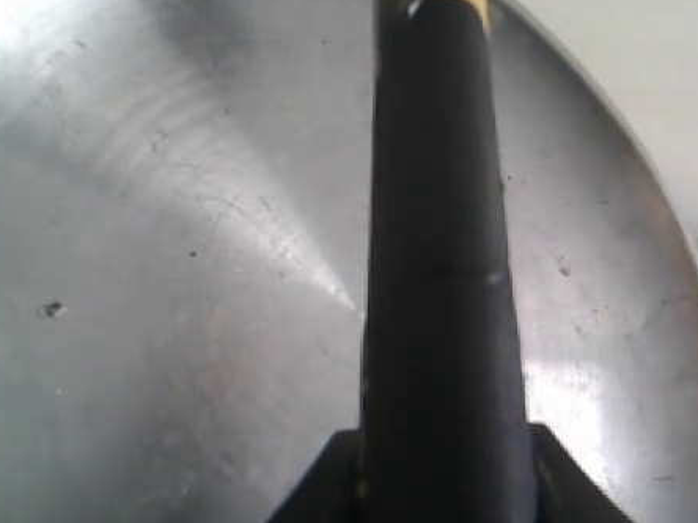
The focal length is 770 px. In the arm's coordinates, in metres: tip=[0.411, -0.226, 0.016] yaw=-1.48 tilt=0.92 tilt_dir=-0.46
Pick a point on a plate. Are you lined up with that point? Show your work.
Plate: at (165, 325)
Where the gripper would land if lowered straight down: (331, 501)
Gap right in the picture ≈ -0.033 m
Gap up in the picture ≈ 0.029 m
Picture right, in the arm's axes = (cos(yaw), sin(yaw)) = (cos(-1.48), sin(-1.48)) = (0.091, -0.996)
Picture up, in the arm's axes = (-sin(yaw), cos(yaw)) = (0.996, 0.091)
Move = gap right × picture right + gap up × picture up = -0.033 × (0.091, -0.996) + 0.029 × (0.996, 0.091) = (0.026, 0.036) m
Goal = tip + move = (0.411, -0.226) + (0.026, 0.036) = (0.437, -0.190) m
Distance to move = √(0.026² + 0.036²) = 0.044 m
Lined up (within 0.02 m)? 0.044 ≥ 0.02, so no
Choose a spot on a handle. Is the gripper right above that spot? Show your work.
Handle: at (442, 292)
Where the gripper would land if lowered straight down: (331, 501)
Gap right in the picture ≈ -0.019 m, ignoring height (the point only appears right of the landing spot because of the viewpoint)
Gap up in the picture ≈ 0.018 m
Picture right, in the arm's axes = (cos(yaw), sin(yaw)) = (cos(-1.48), sin(-1.48)) = (0.091, -0.996)
Picture up, in the arm's axes = (-sin(yaw), cos(yaw)) = (0.996, 0.091)
Move = gap right × picture right + gap up × picture up = -0.019 × (0.091, -0.996) + 0.018 × (0.996, 0.091) = (0.016, 0.021) m
Goal = tip + move = (0.411, -0.226) + (0.016, 0.021) = (0.427, -0.205) m
Distance to move = √(0.016² + 0.021²) = 0.026 m
Lined up (within 0.02 m)? 0.026 ≥ 0.02, so no
